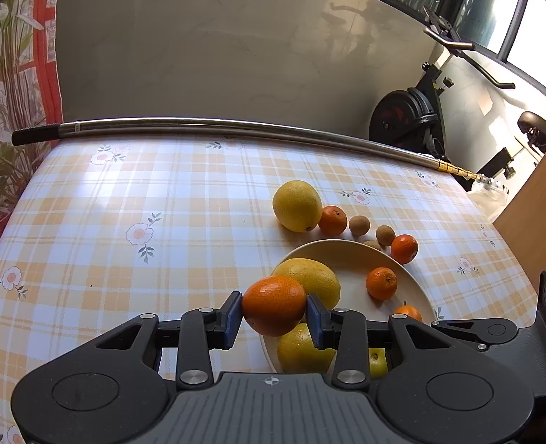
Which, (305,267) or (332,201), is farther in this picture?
(332,201)

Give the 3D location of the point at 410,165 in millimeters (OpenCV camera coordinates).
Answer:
(320, -134, 558)

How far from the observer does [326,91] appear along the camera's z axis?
1.401 m

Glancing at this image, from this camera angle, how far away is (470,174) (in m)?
0.641

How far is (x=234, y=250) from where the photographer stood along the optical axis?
0.282 meters

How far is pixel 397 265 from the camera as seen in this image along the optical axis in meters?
0.284

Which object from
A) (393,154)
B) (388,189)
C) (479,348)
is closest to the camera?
(479,348)

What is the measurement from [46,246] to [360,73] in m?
1.614

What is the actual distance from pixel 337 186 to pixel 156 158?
281mm

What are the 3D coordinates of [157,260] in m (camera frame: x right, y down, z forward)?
(-0.116, 0.038, 0.250)

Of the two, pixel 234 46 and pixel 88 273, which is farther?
pixel 234 46

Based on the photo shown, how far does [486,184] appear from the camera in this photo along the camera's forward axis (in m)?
0.672

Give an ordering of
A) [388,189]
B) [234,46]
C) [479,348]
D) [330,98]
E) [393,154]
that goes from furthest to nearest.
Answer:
[330,98], [234,46], [393,154], [388,189], [479,348]

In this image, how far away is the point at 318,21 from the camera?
42.37 inches

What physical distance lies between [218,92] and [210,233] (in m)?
1.245

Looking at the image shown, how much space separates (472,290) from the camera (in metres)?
0.321

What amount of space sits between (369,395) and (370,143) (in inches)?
21.55

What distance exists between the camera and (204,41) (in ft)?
3.504

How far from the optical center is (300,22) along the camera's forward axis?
3.532 feet

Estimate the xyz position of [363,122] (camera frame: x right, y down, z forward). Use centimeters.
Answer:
(58.6, -65.0, 159.1)

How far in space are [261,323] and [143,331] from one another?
0.201ft

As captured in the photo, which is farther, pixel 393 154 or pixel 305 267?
pixel 393 154

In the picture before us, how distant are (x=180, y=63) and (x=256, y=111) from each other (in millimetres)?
513
